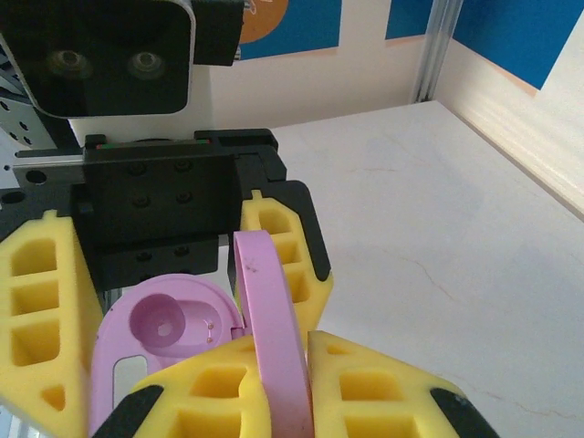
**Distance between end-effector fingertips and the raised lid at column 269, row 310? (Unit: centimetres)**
3.1

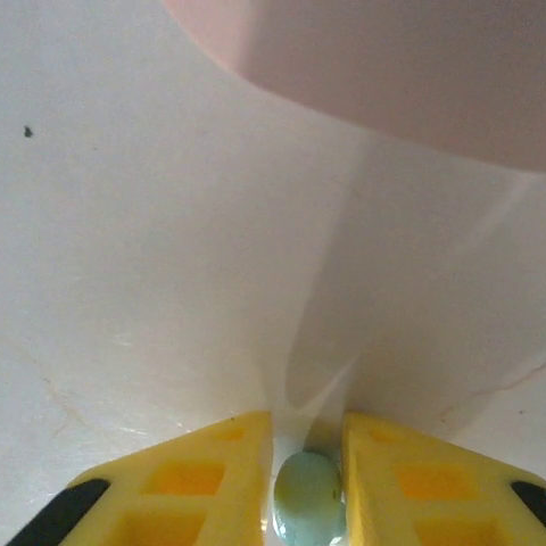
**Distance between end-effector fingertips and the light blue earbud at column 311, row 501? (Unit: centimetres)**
1.3

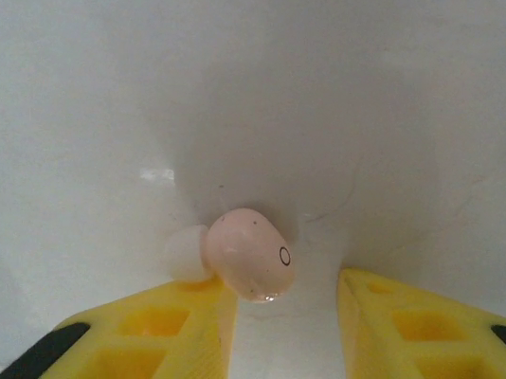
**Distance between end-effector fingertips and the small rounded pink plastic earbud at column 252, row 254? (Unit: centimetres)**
2.3

